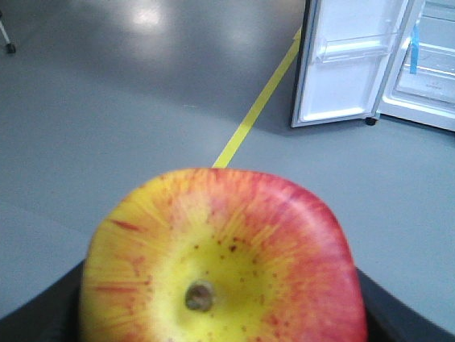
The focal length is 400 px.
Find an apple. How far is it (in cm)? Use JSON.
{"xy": [221, 281], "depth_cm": 9.2}
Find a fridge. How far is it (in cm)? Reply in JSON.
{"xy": [399, 58], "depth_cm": 163.9}
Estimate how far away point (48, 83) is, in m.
2.152
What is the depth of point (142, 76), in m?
2.172
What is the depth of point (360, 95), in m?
1.697
